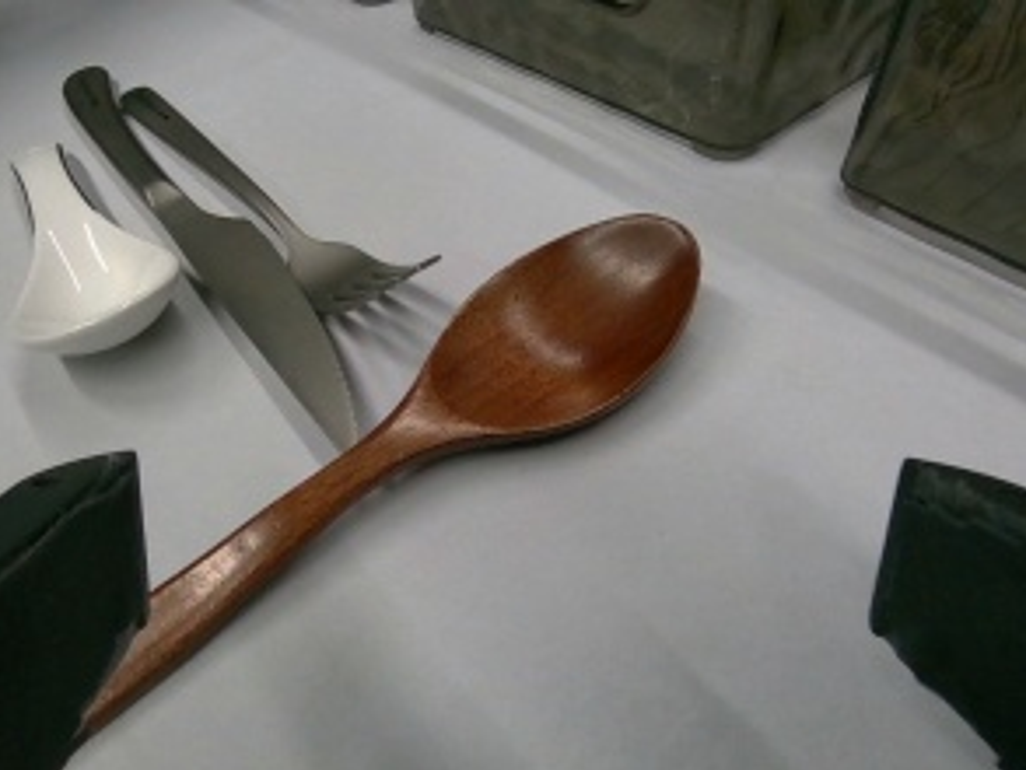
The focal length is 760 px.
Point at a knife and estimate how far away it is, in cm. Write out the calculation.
Location: (232, 253)
Endpoints: (198, 270), (255, 224)
Apparent span = sqrt((255 - 198)**2 + (270 - 224)**2) = 73 px
Real span ~ 2.1 cm
Depth = focal length * real span / apparent span = 760 * 2.1 / 73 = 21.9 cm
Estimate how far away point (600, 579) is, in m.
0.135
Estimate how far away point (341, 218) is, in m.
0.213
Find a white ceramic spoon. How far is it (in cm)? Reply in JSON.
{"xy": [103, 274], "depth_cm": 19.2}
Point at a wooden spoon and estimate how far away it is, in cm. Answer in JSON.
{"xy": [562, 334], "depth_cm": 15.7}
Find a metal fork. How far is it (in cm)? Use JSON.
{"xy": [344, 278], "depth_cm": 19.3}
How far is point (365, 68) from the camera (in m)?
0.270
